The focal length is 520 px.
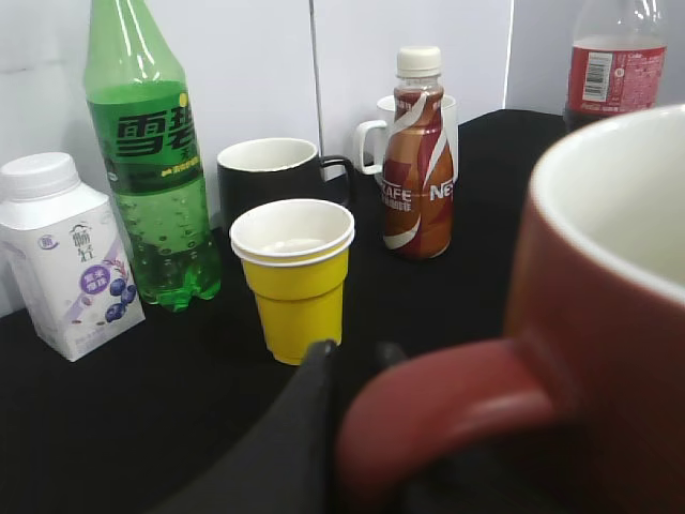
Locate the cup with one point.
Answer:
[610,278]

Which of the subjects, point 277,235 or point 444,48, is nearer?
point 277,235

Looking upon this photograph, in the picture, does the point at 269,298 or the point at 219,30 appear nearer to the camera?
the point at 269,298

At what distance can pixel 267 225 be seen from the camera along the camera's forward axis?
0.337 meters

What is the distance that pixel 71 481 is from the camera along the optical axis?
25.8 centimetres

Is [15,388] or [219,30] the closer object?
[15,388]

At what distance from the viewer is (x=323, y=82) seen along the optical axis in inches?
21.87

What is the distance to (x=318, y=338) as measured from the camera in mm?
316

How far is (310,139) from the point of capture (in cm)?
56.4

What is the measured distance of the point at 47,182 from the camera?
0.310m

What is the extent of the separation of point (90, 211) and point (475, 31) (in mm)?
592

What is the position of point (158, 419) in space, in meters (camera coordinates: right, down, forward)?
(-0.101, 0.099, 0.291)

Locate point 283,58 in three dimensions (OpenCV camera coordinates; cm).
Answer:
(-5.8, -17.4, 51.0)

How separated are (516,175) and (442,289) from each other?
24.9 cm

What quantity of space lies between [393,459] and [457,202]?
1.552ft

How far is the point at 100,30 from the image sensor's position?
316 millimetres

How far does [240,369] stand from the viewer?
322 mm

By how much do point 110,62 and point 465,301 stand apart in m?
0.277
